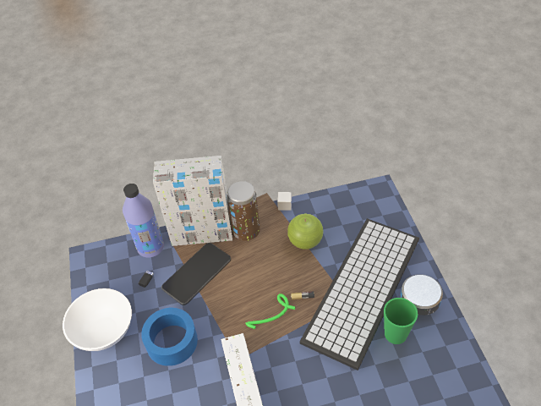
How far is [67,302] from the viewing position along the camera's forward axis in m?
2.114

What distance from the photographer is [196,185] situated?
127.5cm

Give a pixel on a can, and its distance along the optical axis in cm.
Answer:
(423,293), 127.3 cm

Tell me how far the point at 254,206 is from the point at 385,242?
31.1cm

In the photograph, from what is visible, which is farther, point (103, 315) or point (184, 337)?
point (103, 315)

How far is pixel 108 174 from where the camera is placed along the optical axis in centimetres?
249.8

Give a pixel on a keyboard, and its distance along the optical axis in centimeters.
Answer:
(359, 293), 130.2 centimeters

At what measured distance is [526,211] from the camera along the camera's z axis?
2.265 meters

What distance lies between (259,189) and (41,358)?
99.3 centimetres

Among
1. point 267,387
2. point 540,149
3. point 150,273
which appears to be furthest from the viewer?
point 540,149

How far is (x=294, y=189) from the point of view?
239.2cm

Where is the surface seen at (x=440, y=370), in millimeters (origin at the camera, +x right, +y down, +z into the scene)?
(337, 332, 1200)

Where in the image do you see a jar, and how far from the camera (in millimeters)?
(243,211), 1338 millimeters

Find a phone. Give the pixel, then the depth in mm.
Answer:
(196, 273), 1367 mm

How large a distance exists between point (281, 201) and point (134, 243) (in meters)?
0.356

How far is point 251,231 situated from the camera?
1.401 metres

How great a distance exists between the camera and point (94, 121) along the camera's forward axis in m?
2.715

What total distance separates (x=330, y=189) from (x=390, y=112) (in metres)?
1.242

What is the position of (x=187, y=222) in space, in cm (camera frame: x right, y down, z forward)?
(-18.8, 4.5, 136.8)

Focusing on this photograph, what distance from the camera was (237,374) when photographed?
3.853 ft

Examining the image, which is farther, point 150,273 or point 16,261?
point 16,261
